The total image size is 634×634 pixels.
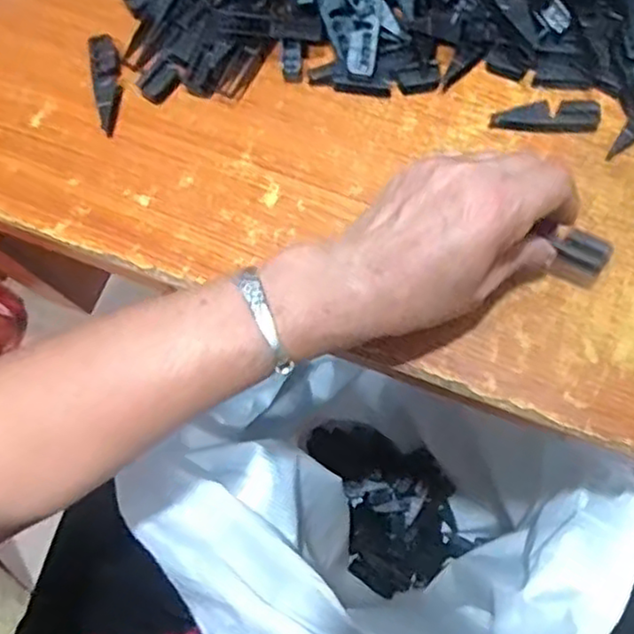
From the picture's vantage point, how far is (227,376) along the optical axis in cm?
32.7

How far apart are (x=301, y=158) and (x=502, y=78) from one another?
0.450 ft

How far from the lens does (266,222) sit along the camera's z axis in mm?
426

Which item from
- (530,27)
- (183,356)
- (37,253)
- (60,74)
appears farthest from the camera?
(37,253)

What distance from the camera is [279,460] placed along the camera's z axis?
1.684 feet

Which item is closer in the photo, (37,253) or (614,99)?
(614,99)

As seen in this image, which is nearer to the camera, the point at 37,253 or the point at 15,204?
the point at 15,204

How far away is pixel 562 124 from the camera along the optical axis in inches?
16.65

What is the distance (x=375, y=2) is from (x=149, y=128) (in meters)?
0.160

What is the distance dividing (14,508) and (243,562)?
0.514ft

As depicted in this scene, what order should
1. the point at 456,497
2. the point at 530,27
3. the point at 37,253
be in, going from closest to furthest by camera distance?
1. the point at 530,27
2. the point at 456,497
3. the point at 37,253

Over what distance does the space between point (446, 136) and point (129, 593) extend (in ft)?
1.203

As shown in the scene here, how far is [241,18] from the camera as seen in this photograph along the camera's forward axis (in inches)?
17.54

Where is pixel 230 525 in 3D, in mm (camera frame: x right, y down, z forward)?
(-53, 131, 436)

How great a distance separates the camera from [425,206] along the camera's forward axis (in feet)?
1.077

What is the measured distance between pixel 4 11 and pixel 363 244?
324mm

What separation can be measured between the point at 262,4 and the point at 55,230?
187mm

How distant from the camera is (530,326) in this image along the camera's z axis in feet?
1.284

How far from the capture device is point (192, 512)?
445 mm

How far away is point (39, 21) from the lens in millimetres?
485

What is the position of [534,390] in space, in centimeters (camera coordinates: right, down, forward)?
(12.2, 4.2, 38.1)

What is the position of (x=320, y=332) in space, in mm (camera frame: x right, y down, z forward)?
(2, 8, 323)

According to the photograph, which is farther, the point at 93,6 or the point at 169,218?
the point at 93,6
